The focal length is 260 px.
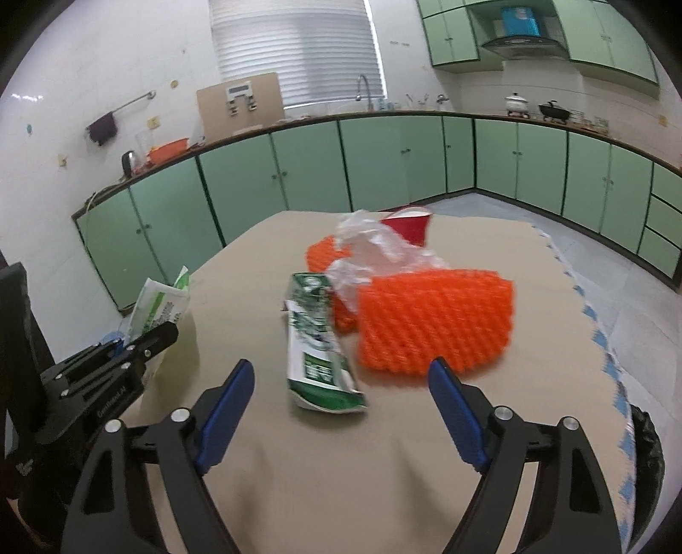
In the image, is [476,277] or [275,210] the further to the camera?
[275,210]

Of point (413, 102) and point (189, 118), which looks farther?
point (413, 102)

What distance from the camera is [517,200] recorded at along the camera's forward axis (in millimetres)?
1806

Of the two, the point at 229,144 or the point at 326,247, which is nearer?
the point at 326,247

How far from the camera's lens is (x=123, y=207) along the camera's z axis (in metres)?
1.070

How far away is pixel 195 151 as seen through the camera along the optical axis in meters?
1.142

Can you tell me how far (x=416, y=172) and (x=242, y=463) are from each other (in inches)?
81.26

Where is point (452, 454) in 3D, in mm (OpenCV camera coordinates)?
(68, 102, 129)

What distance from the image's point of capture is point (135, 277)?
1288 millimetres

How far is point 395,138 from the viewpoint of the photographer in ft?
5.244

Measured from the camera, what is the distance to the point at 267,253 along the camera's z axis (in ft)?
1.372

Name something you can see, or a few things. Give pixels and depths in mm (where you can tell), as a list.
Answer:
- flattened green carton (318, 341): 197 mm
- black bin (648, 452)
- red cup (409, 226): 228 mm
- beige table (384, 469): 131 mm

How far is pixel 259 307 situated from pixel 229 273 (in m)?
0.126

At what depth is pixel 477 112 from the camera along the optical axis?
7.055ft

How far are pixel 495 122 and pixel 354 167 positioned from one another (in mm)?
1377

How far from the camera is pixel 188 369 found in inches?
8.82

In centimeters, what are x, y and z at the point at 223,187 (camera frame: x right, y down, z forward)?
(-68.8, -59.4, 132.1)

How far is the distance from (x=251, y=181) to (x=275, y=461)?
1.530 meters
